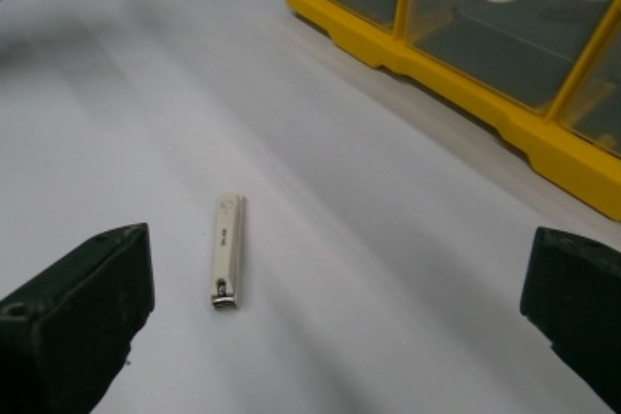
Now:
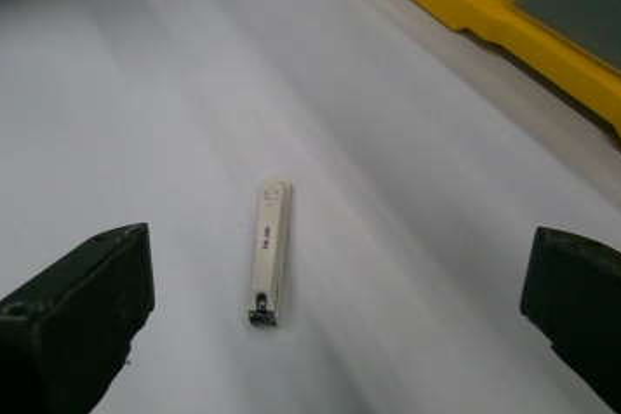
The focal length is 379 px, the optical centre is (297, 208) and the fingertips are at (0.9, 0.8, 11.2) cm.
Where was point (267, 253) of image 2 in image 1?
[224, 248]
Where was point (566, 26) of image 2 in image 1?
[451, 58]
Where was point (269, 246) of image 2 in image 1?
[226, 243]
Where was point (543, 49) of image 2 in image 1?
[438, 76]
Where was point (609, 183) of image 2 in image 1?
[499, 173]
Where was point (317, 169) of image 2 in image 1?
[265, 183]
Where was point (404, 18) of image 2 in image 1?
[333, 61]
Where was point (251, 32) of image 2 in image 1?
[206, 82]
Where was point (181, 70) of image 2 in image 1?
[146, 116]
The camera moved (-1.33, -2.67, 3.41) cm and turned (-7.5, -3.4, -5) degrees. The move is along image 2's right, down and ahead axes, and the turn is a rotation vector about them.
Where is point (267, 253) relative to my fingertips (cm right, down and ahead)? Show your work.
Same point in image 1: (224, 248)
Lens distortion: small
With the camera's turn undone = (224, 248) rotated by (7.5, 3.4, 5) degrees = (246, 193)
Shift in y = 193 - 253 = -60 px
Pixels from centre = 193 - 208 = -15 px
Depth = (focal length × move down - pixels from centre × move ahead) / shift = (379 × (-2.67) - (-15) × 3.41) / (-60) = (-1011.93 - (-51.15)) / (-60) = -960.78 / (-60) = 16.0 cm
Right of the camera = (x - centre x) × depth / focal length = (267 - 297) × 16.0 / 379 = -1.3 cm
Down from the camera = (y - centre y) × depth / focal length = (253 - 208) × 16.0 / 379 = 1.9 cm
Offset = (right, down, depth) - fingertips = (-1.3, 1.9, 16.0) - (0.9, 0.8, 11.2) = (-2.2, 1.1, 4.8) cm
If I closed now, would that point be between the fingertips? no
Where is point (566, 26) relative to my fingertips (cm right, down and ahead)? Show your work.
Same point in image 1: (451, 58)
Lens distortion: small
With the camera's turn undone = (451, 58) rotated by (7.5, 3.4, 5) degrees = (505, 9)
Shift in x = 505 - 566 = -61 px
Pixels from centre = 505 - 297 = 208 px
Depth = (focal length × move right - pixels from centre × move ahead) / shift = (379 × (-1.33) - 208 × 3.41) / (-61) = (-504.07 - 709.28) / (-61) = -1213.35 / (-61) = 19.9 cm
Right of the camera ≈ 14.3 cm
Down from the camera ≈ -9.6 cm
Offset = (right, down, depth) - fingertips = (14.3, -9.6, 19.9) - (0.9, 0.8, 11.2) = (13.4, -10.4, 8.7) cm
If I closed now, would that point be between the fingertips? no
